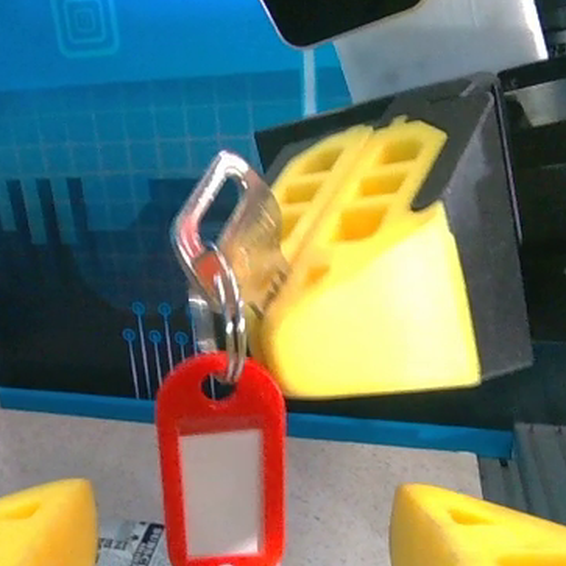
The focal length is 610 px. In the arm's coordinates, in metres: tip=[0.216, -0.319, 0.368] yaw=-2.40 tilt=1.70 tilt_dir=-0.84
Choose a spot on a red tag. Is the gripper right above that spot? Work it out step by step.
Red tag: at (220, 443)
Where the gripper would land: (240, 516)
Gap right in the picture ≈ -0.002 m
Gap up in the picture ≈ 0.003 m
Picture right, in the arm's axes = (cos(yaw), sin(yaw)) = (cos(-2.40), sin(-2.40)) = (-0.737, -0.675)
Picture up, in the arm's axes = (-sin(yaw), cos(yaw)) = (0.675, -0.737)
Move = gap right × picture right + gap up × picture up = -0.002 × (-0.737, -0.675) + 0.003 × (0.675, -0.737) = (0.003, -0.001) m
New position = tip + move = (0.216, -0.319) + (0.003, -0.001) = (0.219, -0.320) m
Distance to move = √(0.003² + (-0.001)²) = 0.003 m
Lined up (within 0.02 m)? 0.003 < 0.02, so yes
